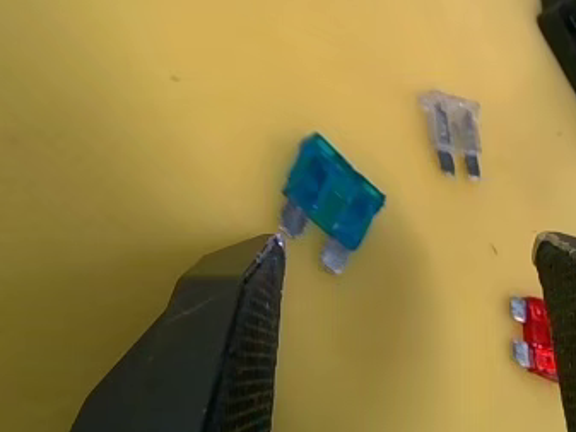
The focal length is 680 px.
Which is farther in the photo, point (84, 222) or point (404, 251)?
point (404, 251)

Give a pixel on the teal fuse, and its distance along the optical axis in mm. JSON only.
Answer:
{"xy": [334, 190], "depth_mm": 115}

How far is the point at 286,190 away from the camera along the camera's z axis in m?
0.112

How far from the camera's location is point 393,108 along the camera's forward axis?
0.469ft

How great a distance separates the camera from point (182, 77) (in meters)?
0.108

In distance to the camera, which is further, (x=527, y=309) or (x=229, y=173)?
(x=527, y=309)

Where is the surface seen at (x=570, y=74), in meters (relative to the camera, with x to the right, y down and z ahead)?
(0.091, -0.046, 0.211)

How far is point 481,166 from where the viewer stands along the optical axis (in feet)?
0.519

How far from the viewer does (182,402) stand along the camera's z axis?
0.203ft

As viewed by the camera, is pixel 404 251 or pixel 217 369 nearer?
pixel 217 369

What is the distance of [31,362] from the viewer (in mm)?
80

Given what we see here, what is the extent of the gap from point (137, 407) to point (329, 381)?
0.049m

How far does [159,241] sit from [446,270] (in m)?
0.065

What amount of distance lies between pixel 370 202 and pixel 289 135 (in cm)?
1.8

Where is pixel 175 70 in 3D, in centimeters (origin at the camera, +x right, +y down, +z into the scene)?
(-1.8, -2.3, 10.7)

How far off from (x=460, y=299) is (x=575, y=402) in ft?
0.172

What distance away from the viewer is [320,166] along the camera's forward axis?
0.115 metres

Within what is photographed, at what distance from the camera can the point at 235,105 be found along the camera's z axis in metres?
0.113
